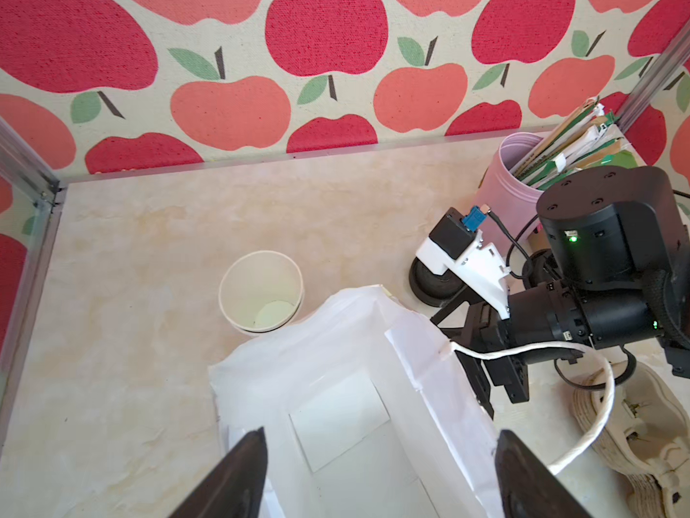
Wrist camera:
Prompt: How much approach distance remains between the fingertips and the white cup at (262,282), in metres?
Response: roughly 0.296 m

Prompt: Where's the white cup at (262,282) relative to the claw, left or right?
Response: left

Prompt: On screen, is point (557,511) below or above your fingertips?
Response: below

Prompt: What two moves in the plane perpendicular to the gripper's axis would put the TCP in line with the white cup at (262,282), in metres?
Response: left 0.150 m and down 0.124 m

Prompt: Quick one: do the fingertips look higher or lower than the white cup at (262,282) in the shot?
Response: lower

